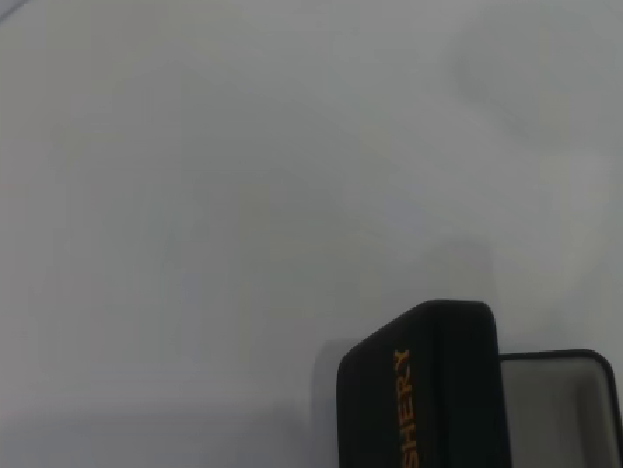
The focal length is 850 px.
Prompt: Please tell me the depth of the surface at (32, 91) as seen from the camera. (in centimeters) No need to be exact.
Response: 34

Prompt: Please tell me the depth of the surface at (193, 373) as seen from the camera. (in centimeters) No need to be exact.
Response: 29

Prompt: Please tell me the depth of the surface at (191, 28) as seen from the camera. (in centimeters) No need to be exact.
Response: 34

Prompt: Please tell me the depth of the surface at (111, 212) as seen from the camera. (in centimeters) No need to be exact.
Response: 32

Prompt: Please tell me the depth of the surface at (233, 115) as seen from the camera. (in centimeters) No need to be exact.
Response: 32

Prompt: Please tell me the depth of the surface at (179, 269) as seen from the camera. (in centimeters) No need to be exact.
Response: 30

